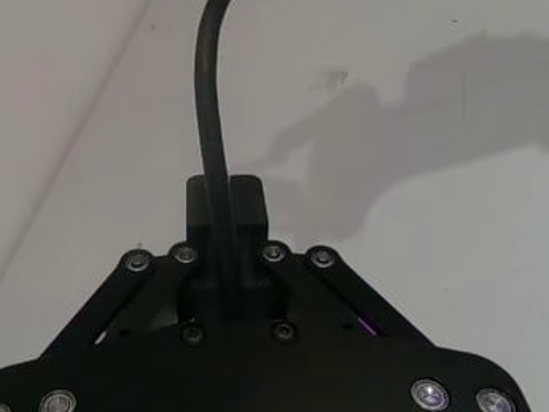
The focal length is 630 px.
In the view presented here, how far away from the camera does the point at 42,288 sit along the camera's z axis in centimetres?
50.9

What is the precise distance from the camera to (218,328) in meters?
0.116

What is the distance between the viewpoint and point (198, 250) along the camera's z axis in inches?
5.85

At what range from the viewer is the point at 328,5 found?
47.2cm

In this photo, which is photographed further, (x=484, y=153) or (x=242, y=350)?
(x=484, y=153)

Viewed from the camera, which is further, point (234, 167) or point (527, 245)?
point (234, 167)

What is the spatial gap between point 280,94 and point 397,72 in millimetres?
91

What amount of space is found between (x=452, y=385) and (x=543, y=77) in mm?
261

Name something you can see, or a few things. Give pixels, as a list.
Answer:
- cable [207, 70]

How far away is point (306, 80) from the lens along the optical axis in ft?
1.446

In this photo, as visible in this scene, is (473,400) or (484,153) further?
(484,153)

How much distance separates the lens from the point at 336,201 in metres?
0.367

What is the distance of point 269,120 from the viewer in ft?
1.450

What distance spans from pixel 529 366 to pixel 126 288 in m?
0.188

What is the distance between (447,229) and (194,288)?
0.659 feet

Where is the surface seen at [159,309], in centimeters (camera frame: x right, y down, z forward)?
(-2.5, 2.2, 13.5)

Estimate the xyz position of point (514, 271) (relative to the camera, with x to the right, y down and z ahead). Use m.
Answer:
(0.103, 0.028, 0.287)

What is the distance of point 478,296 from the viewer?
11.45 inches
